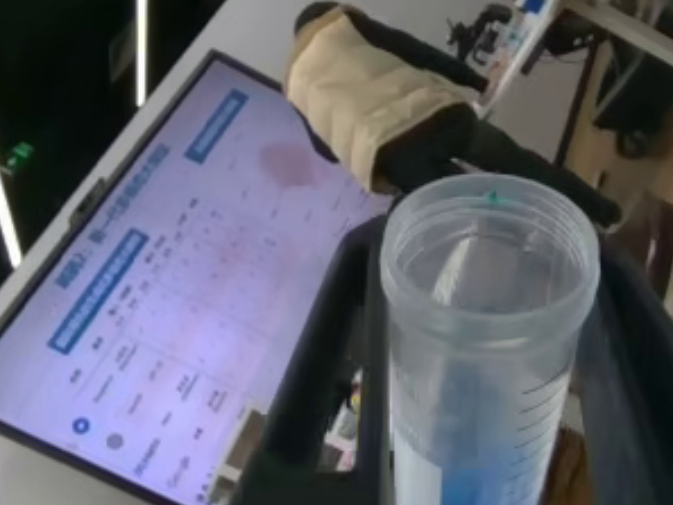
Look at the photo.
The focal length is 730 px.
The distance from the camera to pixel (257, 214) is 319 centimetres.
Looking through the camera, pixel (667, 116) is about 283 centimetres away.
Measured from the camera, pixel (121, 392) is 273 centimetres away.
The z-distance from the camera to pixel (325, 245) is 321 centimetres.
The z-distance from the camera to pixel (617, 148) is 315 centimetres.
The photo places pixel (141, 125) at a depth of 327 centimetres.
